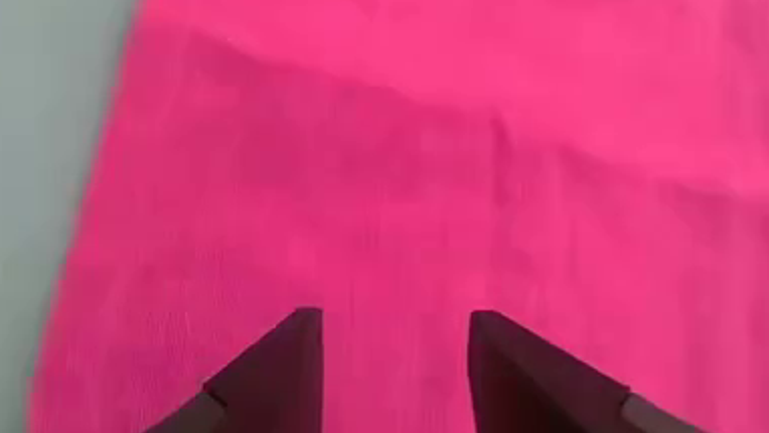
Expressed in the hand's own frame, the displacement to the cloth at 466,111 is three centimetres to the right, two centimetres up and nine centimetres forward.
